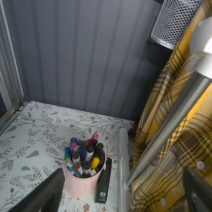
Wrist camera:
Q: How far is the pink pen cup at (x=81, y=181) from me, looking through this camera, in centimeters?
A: About 26.1 centimeters
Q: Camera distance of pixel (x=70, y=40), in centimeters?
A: About 39.5 centimeters
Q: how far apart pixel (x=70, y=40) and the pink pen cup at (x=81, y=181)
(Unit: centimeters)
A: About 37.5 centimeters
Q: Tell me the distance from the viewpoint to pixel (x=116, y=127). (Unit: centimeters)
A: About 51.9 centimeters
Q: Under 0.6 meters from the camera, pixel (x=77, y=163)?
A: Yes
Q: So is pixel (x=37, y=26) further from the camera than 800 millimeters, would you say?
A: No
